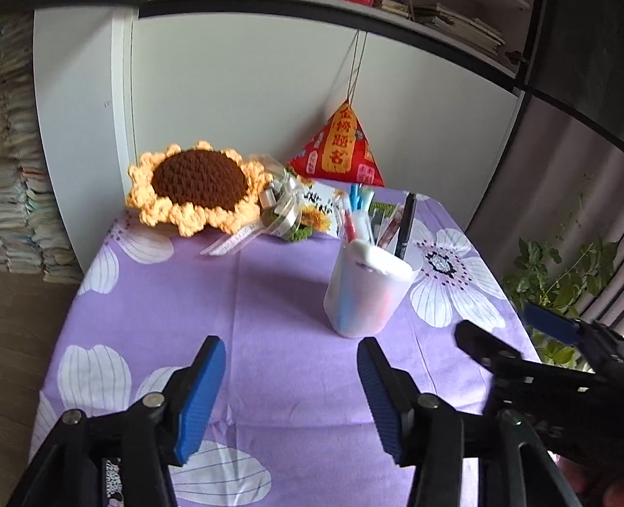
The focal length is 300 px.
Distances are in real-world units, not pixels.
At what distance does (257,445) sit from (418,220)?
1.423 feet

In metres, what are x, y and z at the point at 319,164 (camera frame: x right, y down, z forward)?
(0.017, -0.181, 0.580)

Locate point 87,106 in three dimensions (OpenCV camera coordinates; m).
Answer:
(-0.476, -0.330, 0.441)

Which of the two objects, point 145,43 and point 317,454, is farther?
point 145,43

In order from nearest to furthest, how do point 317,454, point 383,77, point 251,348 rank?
point 317,454 → point 251,348 → point 383,77

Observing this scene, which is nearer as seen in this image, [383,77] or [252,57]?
[252,57]

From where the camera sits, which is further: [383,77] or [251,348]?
[383,77]

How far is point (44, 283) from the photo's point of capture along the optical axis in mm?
777

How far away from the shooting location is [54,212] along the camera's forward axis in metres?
0.65

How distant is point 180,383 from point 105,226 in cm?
77.2

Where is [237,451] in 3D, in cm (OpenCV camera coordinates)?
(-5.4, 14.8, 18.0)

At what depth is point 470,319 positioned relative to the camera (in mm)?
337

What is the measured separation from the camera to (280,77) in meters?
0.56

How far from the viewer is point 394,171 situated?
0.77m

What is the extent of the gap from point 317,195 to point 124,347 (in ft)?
1.06

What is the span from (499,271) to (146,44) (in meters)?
1.17

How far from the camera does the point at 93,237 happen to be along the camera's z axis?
2.167ft

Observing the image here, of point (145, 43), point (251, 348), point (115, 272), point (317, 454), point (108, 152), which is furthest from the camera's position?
point (108, 152)

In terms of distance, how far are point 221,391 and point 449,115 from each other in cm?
80.2

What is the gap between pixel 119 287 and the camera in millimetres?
270

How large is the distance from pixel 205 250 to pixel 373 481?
28.7 cm

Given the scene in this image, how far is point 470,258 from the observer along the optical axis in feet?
1.45

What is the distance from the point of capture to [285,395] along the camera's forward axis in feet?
0.74
